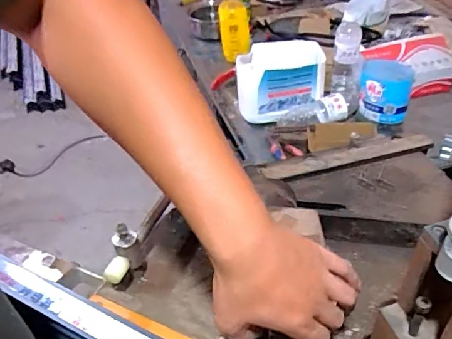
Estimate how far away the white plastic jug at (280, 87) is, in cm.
109.8
